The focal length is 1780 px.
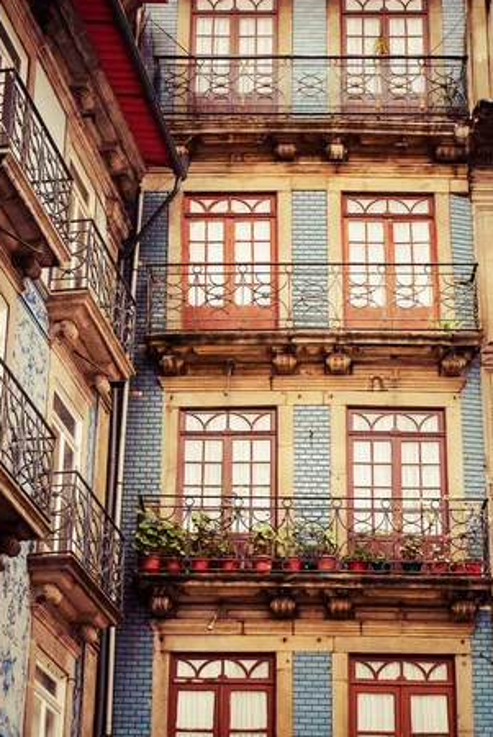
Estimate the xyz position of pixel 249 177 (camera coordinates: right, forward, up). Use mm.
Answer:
(44, 24070, 2572)

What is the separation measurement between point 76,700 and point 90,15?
7734mm

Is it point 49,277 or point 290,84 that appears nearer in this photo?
point 49,277

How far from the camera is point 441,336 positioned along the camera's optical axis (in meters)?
22.5

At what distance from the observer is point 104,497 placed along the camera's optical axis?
21592 millimetres

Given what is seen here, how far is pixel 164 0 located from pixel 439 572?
838 centimetres

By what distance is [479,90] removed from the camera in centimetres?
2463

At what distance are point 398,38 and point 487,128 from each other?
2.11 m

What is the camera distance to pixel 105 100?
21690mm

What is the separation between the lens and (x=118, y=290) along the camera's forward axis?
73.1 feet

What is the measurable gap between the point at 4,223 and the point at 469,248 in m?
8.26

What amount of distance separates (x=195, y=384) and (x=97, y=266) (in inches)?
110

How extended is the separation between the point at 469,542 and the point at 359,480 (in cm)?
160

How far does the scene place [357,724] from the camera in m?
21.0

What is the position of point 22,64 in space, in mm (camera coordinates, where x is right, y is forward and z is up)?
(-2392, 19027, 3238)

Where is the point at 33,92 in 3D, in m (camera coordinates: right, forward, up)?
(-2.31, 19.35, 2.99)

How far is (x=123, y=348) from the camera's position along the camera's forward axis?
21713 millimetres

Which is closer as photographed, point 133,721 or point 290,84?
point 133,721

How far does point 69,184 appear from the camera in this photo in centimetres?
2017

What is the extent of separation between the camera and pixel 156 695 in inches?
828

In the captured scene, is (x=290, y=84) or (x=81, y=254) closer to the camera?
(x=81, y=254)
